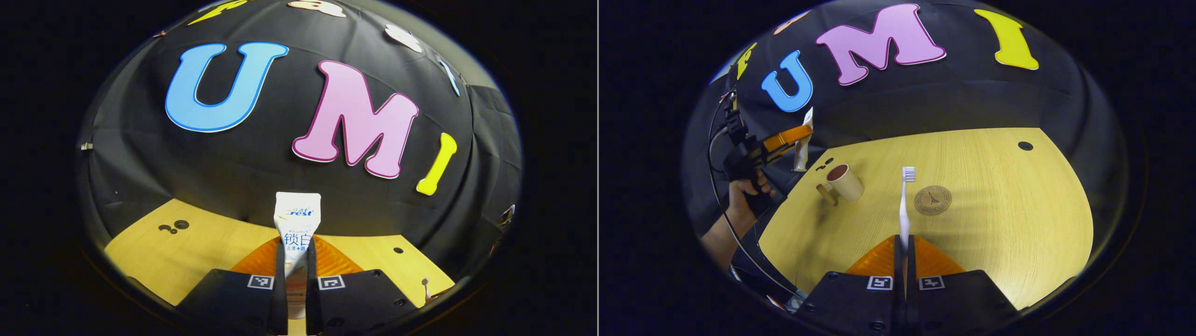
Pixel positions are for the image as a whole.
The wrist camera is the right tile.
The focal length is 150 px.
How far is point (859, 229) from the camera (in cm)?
33.3
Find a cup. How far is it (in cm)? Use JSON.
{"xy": [845, 183], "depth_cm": 38.0}
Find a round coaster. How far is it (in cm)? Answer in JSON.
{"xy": [932, 199], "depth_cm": 33.8}
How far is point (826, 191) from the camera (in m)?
0.396
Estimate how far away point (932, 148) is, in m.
0.502
